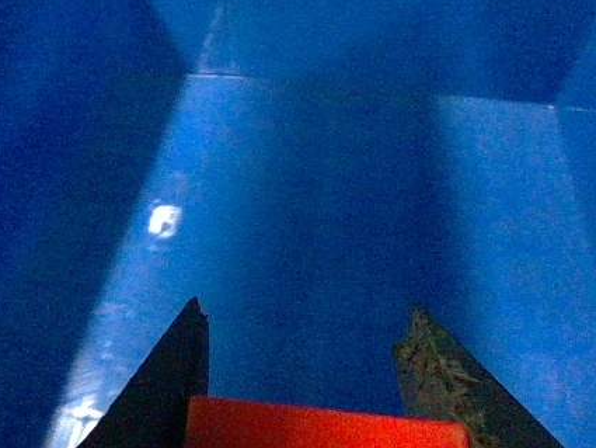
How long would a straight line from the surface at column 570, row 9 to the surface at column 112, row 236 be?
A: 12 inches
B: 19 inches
A
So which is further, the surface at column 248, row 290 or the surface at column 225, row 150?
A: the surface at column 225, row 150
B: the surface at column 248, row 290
A
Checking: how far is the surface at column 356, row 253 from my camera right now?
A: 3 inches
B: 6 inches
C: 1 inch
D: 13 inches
D
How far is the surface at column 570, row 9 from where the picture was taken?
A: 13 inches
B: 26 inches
A
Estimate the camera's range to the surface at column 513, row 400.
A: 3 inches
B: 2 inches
A
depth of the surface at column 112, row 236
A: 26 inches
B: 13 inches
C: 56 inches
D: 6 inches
B
